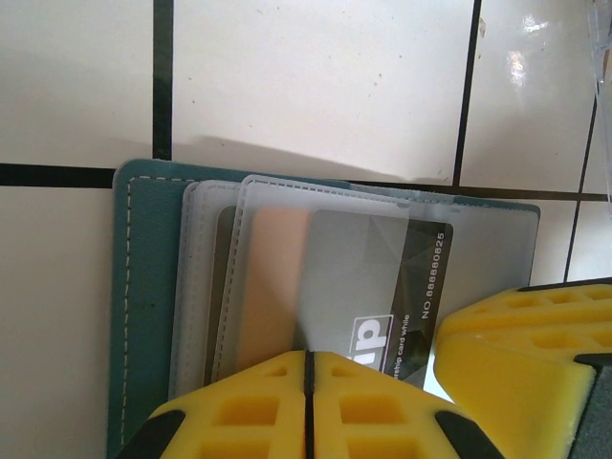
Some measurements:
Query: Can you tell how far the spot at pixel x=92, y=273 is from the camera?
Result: 76 mm
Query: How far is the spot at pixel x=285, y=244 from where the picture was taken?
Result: 86 mm
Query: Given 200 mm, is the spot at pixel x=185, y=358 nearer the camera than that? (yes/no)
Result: yes
